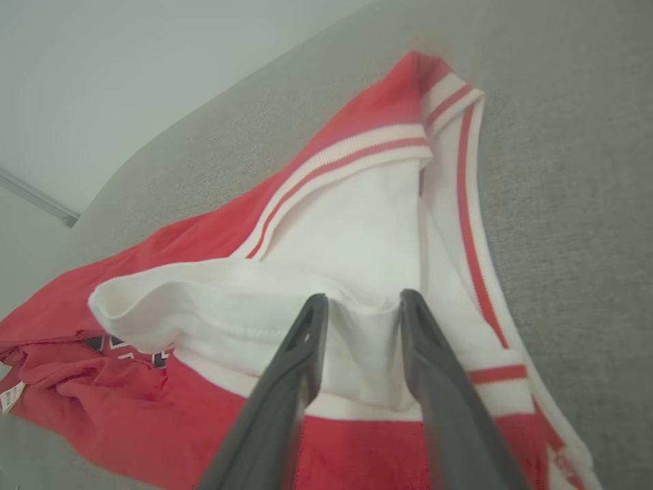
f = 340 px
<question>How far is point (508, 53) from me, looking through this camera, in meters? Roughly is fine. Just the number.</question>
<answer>0.17</answer>
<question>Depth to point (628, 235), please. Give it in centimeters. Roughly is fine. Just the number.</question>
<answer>9</answer>
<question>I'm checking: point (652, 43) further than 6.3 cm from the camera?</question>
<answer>yes</answer>
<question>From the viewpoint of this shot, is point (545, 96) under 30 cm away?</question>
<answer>yes</answer>
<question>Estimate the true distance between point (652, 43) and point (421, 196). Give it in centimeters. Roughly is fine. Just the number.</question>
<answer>11</answer>
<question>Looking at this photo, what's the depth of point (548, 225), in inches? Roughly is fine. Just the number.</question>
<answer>4</answer>
